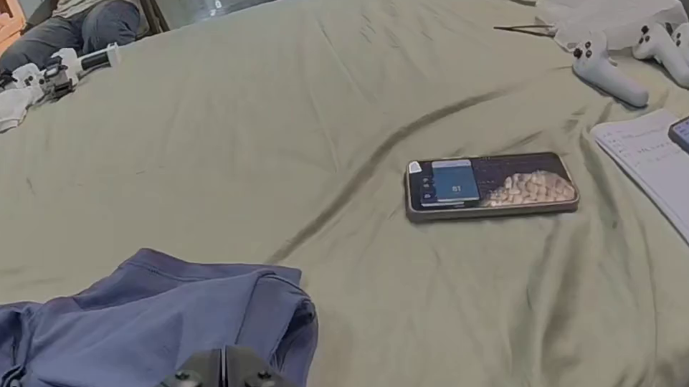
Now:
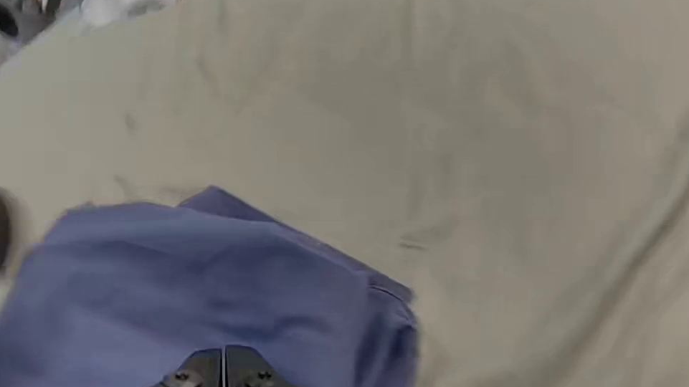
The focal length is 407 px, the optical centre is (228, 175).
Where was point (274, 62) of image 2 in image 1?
[76, 173]
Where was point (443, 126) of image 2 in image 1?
[170, 199]
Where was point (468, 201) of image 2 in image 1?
[174, 242]
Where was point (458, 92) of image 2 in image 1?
[185, 174]
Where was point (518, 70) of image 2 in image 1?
[230, 150]
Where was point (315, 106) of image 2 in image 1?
[96, 200]
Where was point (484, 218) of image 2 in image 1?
[181, 250]
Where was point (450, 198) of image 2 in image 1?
[164, 243]
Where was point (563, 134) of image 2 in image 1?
[248, 187]
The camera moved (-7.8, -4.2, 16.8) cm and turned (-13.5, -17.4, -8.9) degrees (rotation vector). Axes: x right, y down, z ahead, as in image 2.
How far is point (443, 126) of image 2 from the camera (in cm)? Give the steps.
Match in image 1: (170, 199)
Lens distortion: too large to triangulate
Estimated depth ≈ 26.4 cm
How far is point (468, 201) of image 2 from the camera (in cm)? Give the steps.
Match in image 1: (174, 242)
Lens distortion: too large to triangulate
Estimated depth ≈ 21.4 cm
